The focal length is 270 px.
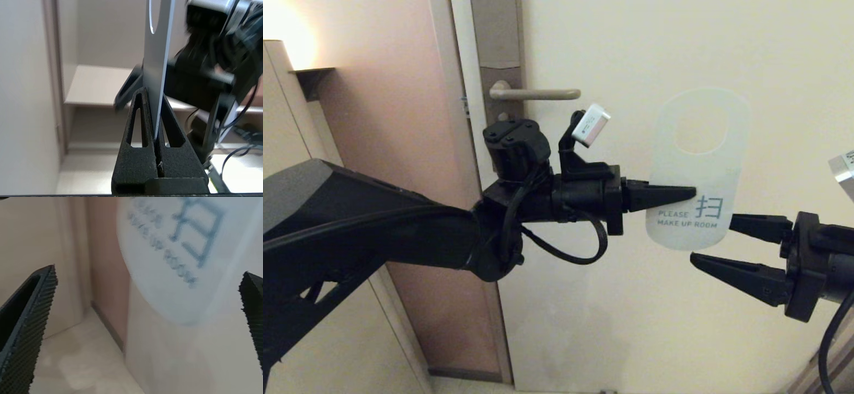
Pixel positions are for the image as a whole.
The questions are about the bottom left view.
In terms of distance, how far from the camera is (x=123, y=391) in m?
0.952

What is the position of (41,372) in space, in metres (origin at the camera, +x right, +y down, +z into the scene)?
(-0.346, 0.297, 1.043)

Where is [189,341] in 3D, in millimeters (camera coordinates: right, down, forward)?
(120, 96, 571)

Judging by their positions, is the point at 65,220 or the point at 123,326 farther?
the point at 123,326

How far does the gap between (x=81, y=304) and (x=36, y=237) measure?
0.378 m

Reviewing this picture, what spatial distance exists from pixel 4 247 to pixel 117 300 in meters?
0.396

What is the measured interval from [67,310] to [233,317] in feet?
2.535

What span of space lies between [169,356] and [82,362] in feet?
1.553

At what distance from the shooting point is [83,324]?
3.764 feet

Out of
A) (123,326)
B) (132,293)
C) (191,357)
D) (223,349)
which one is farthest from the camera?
(123,326)

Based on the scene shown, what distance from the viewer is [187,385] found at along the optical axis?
65.8cm

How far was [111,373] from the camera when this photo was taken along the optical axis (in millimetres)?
1006

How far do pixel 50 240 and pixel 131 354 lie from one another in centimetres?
45.4

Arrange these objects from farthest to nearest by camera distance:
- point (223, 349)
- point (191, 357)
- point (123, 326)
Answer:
1. point (123, 326)
2. point (191, 357)
3. point (223, 349)

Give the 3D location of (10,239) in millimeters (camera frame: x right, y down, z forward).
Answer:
(-344, -158, 758)

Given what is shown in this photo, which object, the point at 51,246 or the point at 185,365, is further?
the point at 51,246

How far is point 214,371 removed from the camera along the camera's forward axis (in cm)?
53.9

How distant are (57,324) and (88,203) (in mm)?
504

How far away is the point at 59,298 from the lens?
1.017 m

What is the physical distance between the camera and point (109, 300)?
3.312ft

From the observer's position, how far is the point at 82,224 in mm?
900

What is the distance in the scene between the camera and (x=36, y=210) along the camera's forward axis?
75.2cm
